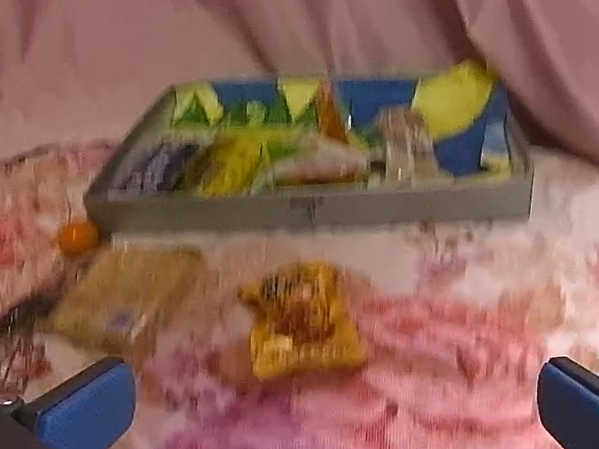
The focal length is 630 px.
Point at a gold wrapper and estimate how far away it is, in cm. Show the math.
Location: (300, 322)
Edges: (250, 327), (349, 314)
Apparent span = √((349 − 250)² + (327 − 314)²) = 100 px
Actual span ≈ 5.9 cm
Depth = focal length × actual span ÷ apparent span = 630 × 5.9 ÷ 100 = 37.2 cm
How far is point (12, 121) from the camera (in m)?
0.66
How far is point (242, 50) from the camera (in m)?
0.71
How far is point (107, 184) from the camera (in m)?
0.51
